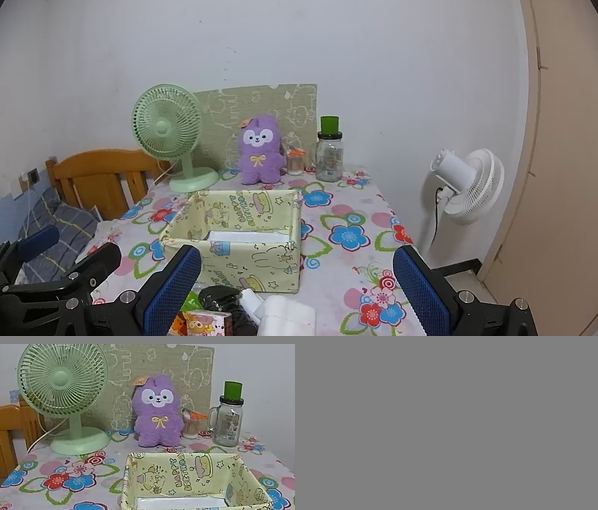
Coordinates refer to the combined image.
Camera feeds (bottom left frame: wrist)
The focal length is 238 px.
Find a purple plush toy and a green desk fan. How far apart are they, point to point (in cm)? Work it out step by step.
Purple plush toy: pixel (158, 414), depth: about 64.8 cm
Green desk fan: pixel (65, 391), depth: about 50.2 cm
Offset across the image: about 21.9 cm
Depth offset = 64.8 - 50.2 = 14.6 cm
Distance = sqrt(offset across the image^2 + depth offset^2) = sqrt(21.9^2 + 14.6^2) = 26.3 cm
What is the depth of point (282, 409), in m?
0.784
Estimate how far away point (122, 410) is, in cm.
76.3
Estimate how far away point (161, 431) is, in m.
0.647
